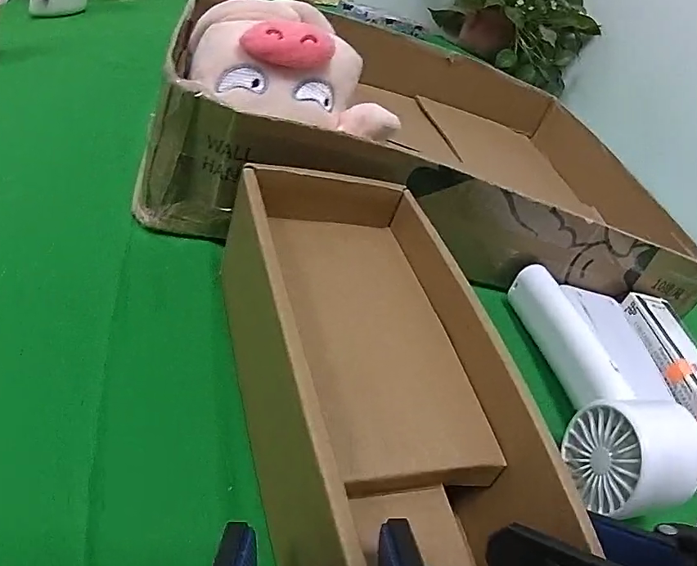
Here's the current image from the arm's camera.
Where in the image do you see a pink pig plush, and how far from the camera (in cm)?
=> (274,56), 23.5 cm
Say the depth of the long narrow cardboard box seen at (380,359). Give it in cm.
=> Approx. 18.4 cm.
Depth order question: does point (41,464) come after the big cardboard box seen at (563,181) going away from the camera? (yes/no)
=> No.
